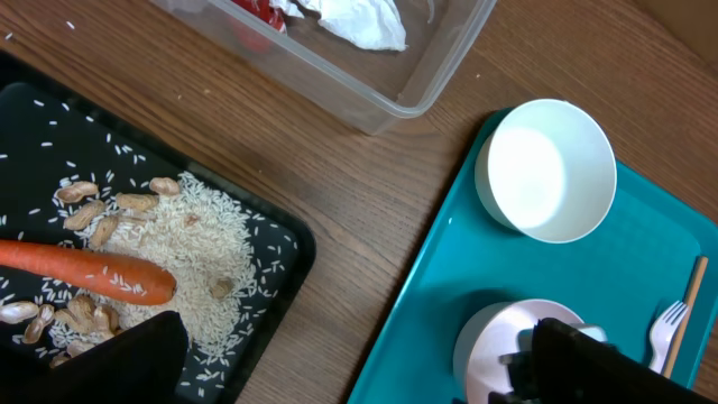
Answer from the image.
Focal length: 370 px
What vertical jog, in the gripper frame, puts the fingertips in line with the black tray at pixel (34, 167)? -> 2.1 centimeters down
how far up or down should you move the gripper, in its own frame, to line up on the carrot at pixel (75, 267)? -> 7.8 centimeters down
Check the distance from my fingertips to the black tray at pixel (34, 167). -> about 30.1 centimeters
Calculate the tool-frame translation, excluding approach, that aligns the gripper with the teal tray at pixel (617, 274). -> 25.6 centimeters right, 15.0 centimeters down
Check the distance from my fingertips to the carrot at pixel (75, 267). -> about 25.1 centimeters
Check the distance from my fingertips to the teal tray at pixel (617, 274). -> about 37.1 centimeters
